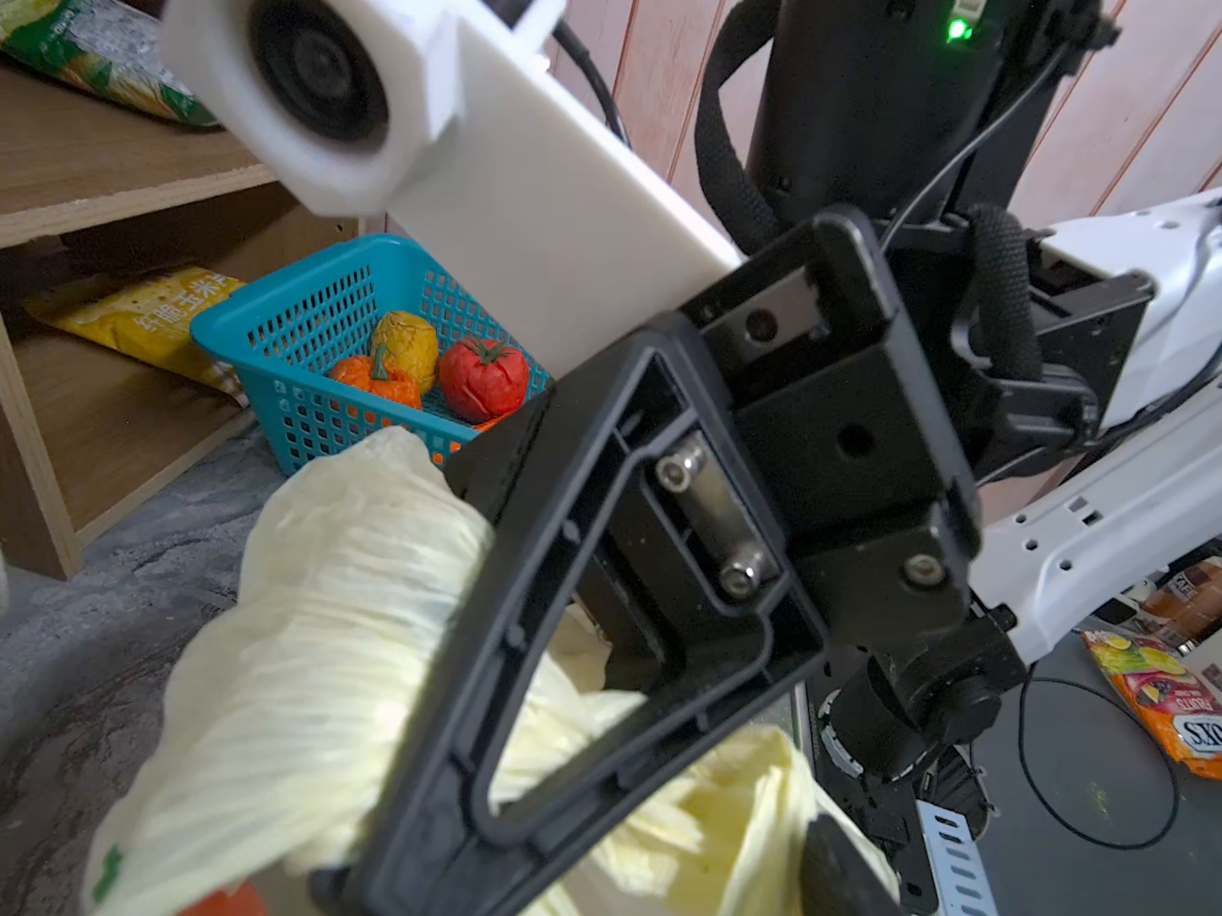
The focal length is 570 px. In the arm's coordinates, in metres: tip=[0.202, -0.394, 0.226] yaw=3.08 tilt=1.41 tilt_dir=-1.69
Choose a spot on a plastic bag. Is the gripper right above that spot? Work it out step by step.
Plastic bag: at (291, 695)
Where the gripper would land: (661, 852)
Offset right in the picture ≈ -0.052 m
Offset up in the picture ≈ -0.006 m (measured parallel to the ground, though from here the point appears above the landing spot)
Picture right, in the arm's axes = (cos(yaw), sin(yaw)) = (cos(3.08), sin(3.08)) = (-0.998, 0.062)
Picture up, in the arm's axes = (-sin(yaw), cos(yaw)) = (-0.062, -0.998)
Move = offset right * picture right + offset up * picture up = -0.052 * (-0.998, 0.062) + (-0.006) * (-0.062, -0.998) = (0.052, 0.003) m
Goal = tip + move = (0.202, -0.394) + (0.052, 0.003) = (0.254, -0.391) m
Distance to move = sqrt(0.052^2 + 0.003^2) = 0.052 m
Lined up (within 0.02 m)? 0.052 >= 0.02, so no
